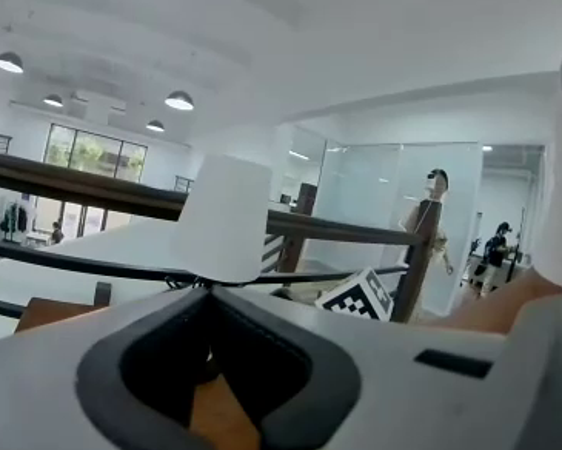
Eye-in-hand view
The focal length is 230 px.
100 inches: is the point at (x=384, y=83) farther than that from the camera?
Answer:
No.
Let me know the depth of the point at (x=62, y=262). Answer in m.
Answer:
0.411 meters.
